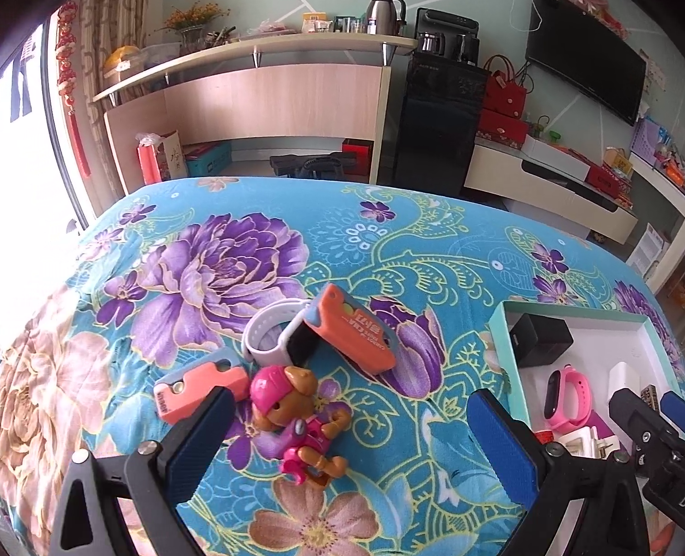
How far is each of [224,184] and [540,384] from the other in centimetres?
48.5

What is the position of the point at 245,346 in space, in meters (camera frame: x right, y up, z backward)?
(-0.069, -0.047, -0.186)

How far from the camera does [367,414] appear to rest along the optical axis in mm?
171

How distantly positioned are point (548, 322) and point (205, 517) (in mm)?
289

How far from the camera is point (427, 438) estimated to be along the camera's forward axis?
0.157 m

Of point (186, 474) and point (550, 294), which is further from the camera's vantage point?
point (550, 294)

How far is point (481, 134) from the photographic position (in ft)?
3.789

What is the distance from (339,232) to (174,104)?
5.224 feet

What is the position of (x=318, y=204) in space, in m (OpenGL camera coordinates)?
(-0.030, 0.095, -0.349)

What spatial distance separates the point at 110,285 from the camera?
0.230m

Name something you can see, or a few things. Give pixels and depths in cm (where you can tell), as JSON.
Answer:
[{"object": "orange box", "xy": [355, 334], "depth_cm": 17.9}, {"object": "salmon-pink case", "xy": [199, 389], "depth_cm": 15.5}, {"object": "wooden counter", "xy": [253, 92], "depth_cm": 113.0}, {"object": "black cabinet", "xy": [439, 124], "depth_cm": 101.0}, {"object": "white watch", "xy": [276, 339]}, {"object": "turquoise flowered cloth", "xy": [389, 242], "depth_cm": 29.9}]

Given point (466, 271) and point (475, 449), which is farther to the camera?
point (466, 271)

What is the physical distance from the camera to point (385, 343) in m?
0.192

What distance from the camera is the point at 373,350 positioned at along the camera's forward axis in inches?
7.13

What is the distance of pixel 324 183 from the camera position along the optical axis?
1.303ft

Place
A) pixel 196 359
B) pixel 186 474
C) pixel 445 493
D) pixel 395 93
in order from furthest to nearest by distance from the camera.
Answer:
pixel 395 93 → pixel 196 359 → pixel 445 493 → pixel 186 474

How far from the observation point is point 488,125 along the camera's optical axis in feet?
3.659

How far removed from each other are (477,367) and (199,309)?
243mm
